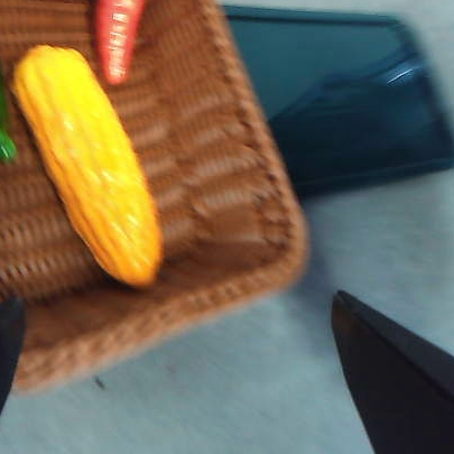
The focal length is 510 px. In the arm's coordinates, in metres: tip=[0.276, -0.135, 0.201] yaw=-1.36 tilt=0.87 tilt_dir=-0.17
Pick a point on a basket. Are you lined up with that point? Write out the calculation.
Basket: at (257, 196)
Spot straight below the gripper: (73, 358)
Offset right in the image: about 0.107 m
Offset up in the image: about 0.098 m
Image right, in the arm's axes = (cos(yaw), sin(yaw)) = (cos(-1.36), sin(-1.36)) = (0.209, -0.978)
Image up, in the arm's axes = (-sin(yaw), cos(yaw)) = (0.978, 0.209)
Move = offset right * image right + offset up * image up = 0.107 * (0.209, -0.978) + 0.098 * (0.978, 0.209) = (0.118, -0.084) m
Target = tip + move = (0.276, -0.135) + (0.118, -0.084) = (0.394, -0.219) m
Distance to move = sqrt(0.118^2 + (-0.084)^2) = 0.145 m
Lined up (within 0.02 m)? 0.145 >= 0.02, so no
